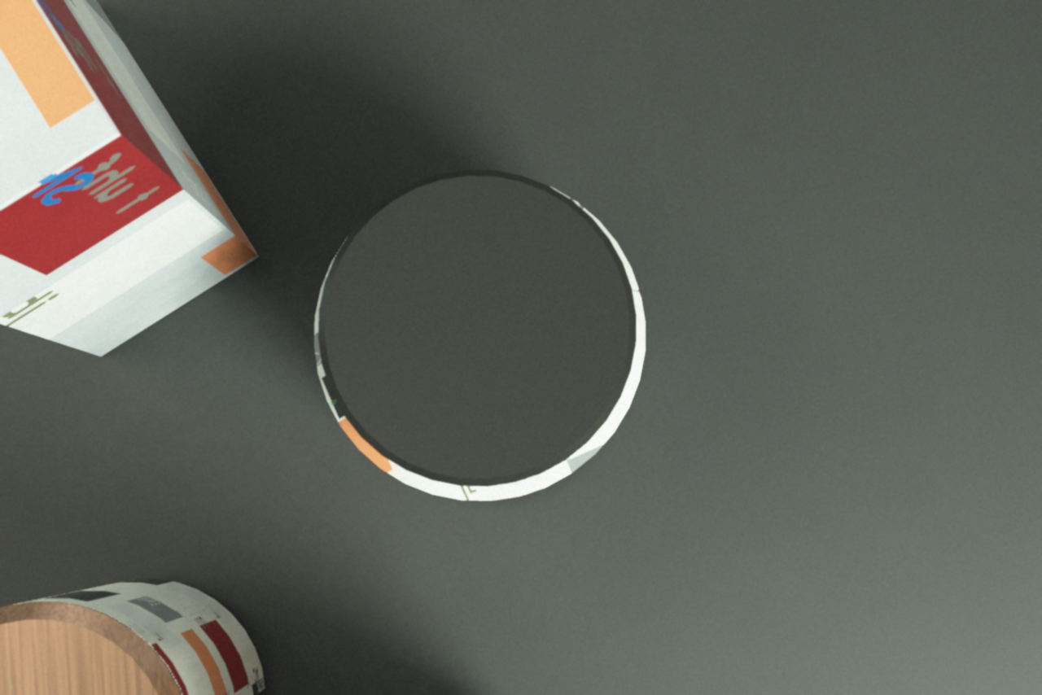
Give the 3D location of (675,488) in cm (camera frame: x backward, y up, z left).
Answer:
(-47.7, -4.4, -4.8)

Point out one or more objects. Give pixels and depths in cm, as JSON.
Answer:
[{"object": "jar", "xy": [479, 335], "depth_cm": 38.7}]

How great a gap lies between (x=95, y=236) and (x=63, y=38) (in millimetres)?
59

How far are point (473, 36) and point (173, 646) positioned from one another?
21.9cm

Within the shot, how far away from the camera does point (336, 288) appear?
388mm

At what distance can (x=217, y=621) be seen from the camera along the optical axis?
446mm

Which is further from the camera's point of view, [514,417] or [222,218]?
[222,218]

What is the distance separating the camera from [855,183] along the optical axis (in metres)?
0.49

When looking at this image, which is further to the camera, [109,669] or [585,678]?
[585,678]

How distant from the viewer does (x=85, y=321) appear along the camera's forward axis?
1.426ft

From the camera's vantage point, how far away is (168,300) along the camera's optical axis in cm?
46.7

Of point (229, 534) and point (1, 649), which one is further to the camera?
point (229, 534)

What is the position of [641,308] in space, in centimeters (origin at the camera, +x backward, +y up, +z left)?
(-40.7, 1.1, -3.2)

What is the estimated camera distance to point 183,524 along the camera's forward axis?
477mm

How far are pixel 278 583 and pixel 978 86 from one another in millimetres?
274

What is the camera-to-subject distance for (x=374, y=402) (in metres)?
0.39

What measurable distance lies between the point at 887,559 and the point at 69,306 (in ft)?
0.84

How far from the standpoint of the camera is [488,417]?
15.14 inches
